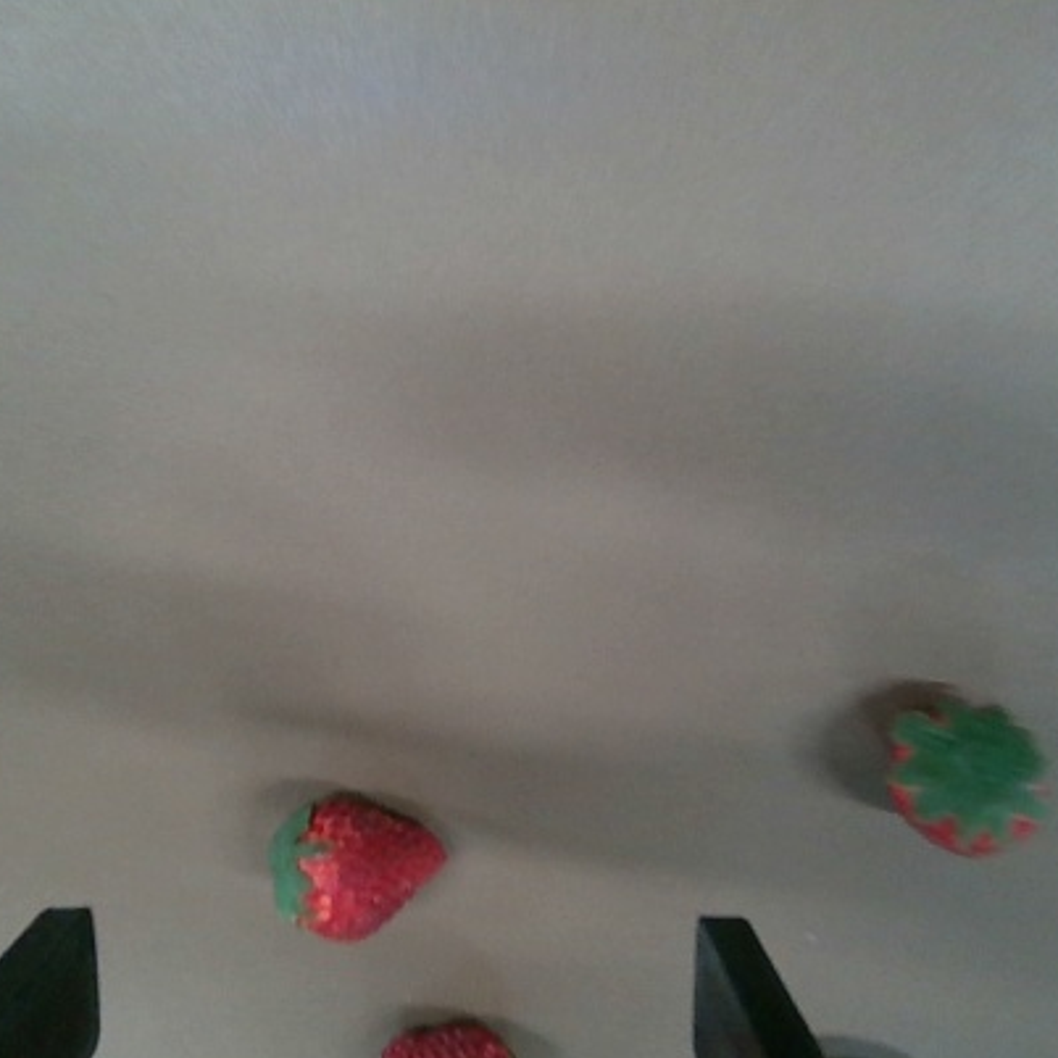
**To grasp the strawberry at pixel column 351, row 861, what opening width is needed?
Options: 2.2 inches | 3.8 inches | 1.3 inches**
1.3 inches

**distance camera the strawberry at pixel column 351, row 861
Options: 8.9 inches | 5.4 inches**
8.9 inches

